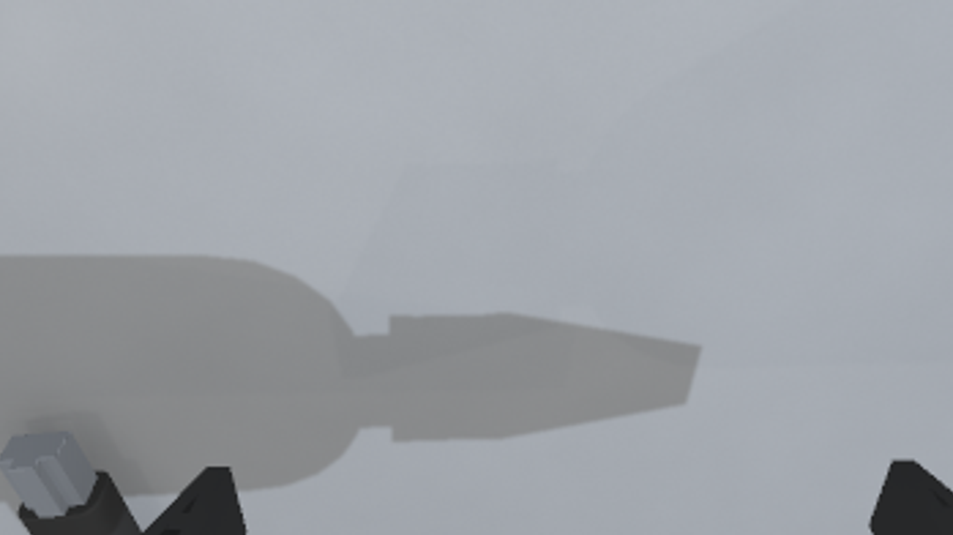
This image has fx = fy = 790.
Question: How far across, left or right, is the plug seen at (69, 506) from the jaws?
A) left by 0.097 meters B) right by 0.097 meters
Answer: A

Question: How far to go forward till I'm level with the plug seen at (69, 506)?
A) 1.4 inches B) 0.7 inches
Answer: B

